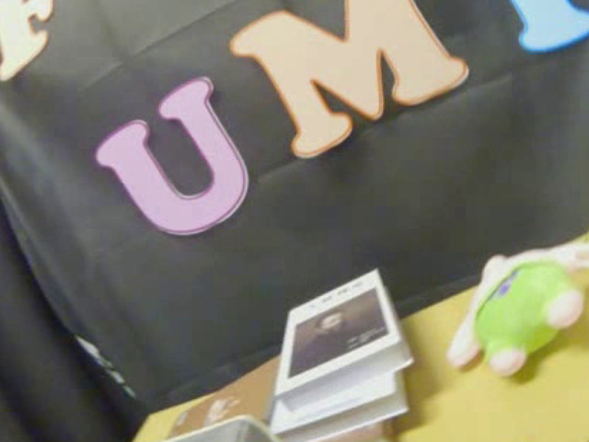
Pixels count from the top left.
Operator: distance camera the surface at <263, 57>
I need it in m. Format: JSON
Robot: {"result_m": 0.894}
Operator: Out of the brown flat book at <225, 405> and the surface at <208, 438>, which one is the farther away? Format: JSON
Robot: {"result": "brown flat book at <225, 405>"}
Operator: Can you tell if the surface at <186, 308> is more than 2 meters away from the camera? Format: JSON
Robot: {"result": false}
